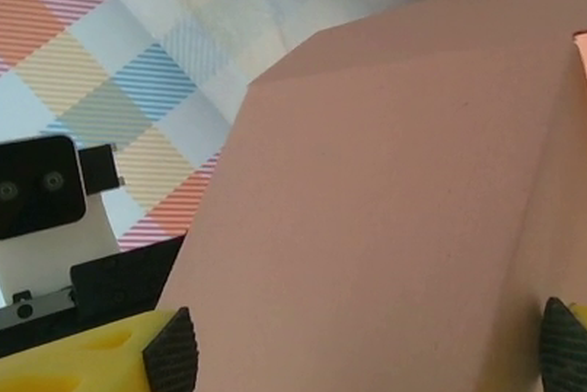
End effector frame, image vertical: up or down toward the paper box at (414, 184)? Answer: Up
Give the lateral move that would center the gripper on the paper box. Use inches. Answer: Right 0.4 in
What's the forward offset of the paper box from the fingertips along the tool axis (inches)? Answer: 0.9 in
